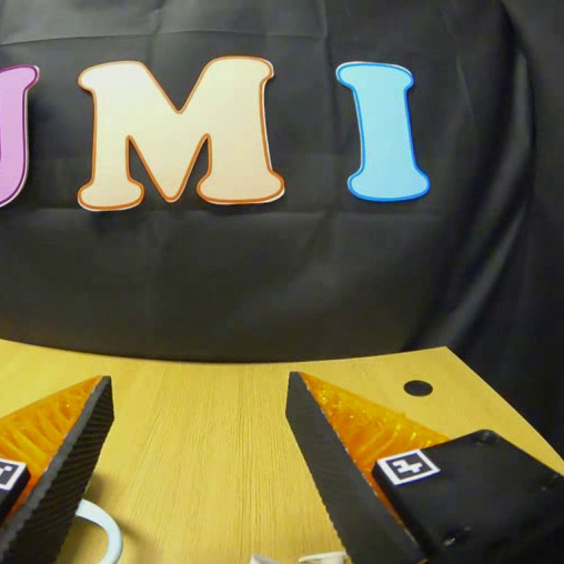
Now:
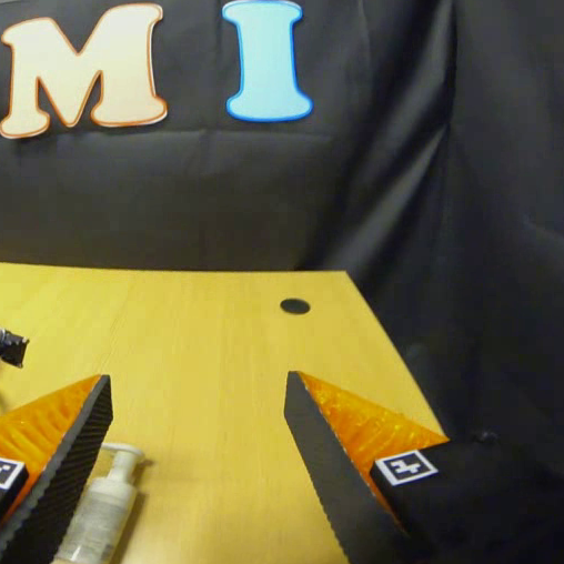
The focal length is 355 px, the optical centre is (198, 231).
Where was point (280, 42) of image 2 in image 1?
[397, 113]
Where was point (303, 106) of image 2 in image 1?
[421, 184]
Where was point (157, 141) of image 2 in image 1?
[270, 223]
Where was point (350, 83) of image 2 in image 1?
[459, 158]
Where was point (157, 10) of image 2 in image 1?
[267, 67]
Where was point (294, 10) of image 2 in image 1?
[406, 76]
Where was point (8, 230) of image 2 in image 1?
[80, 317]
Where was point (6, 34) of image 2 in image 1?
[84, 77]
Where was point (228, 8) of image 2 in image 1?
[342, 70]
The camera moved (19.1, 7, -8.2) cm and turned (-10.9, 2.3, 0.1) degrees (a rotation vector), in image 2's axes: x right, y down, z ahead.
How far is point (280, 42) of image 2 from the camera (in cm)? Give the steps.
In image 1: (397, 113)
Lens distortion: too large to triangulate
Depth ~ 61.2 cm
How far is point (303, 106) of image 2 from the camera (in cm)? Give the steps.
In image 1: (421, 184)
Lens distortion: too large to triangulate
Depth ~ 65.1 cm
